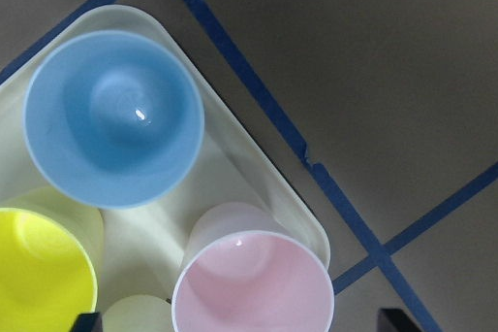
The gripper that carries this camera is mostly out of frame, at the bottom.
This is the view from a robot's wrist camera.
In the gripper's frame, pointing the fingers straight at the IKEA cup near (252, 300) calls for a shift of 1.8 cm right and 4.3 cm down.
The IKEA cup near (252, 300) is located 12.2 cm from the end effector's fingertips.
